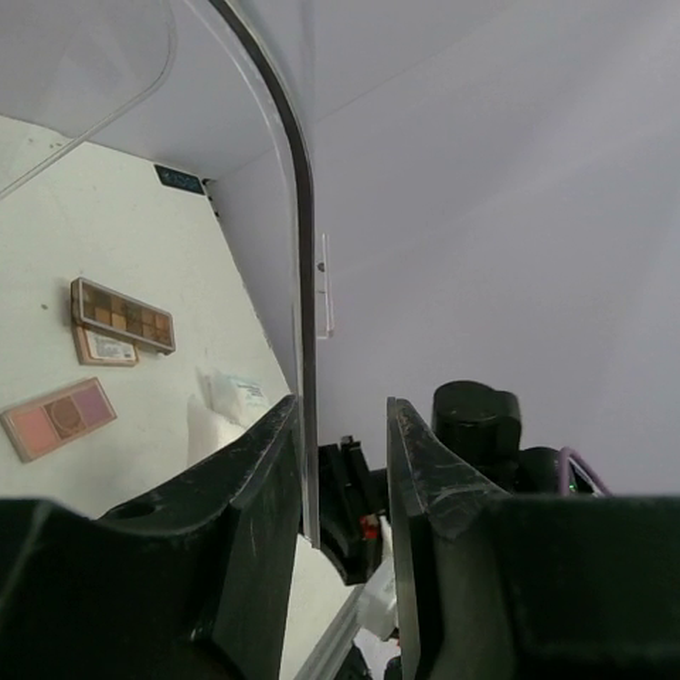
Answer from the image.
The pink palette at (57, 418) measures 46 millimeters across.
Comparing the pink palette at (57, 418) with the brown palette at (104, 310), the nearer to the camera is the pink palette.
